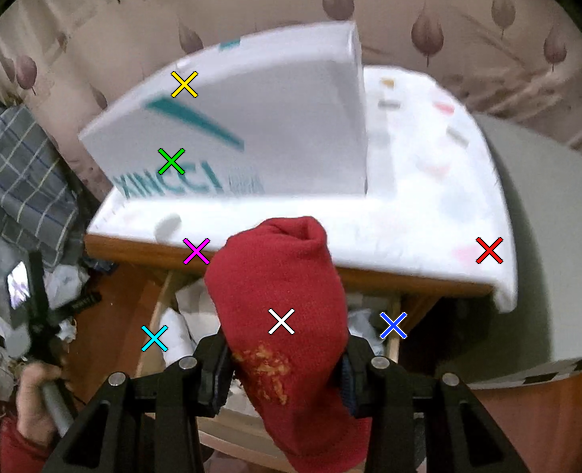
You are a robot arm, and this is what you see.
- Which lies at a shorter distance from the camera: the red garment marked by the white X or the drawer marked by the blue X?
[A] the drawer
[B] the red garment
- [B] the red garment
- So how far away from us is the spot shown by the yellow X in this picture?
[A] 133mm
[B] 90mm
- [A] 133mm
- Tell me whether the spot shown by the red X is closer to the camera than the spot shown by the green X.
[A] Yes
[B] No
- [A] Yes
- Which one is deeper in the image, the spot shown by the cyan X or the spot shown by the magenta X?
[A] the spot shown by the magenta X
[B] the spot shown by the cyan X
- [B] the spot shown by the cyan X
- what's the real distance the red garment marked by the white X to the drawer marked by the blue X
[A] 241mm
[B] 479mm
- [A] 241mm
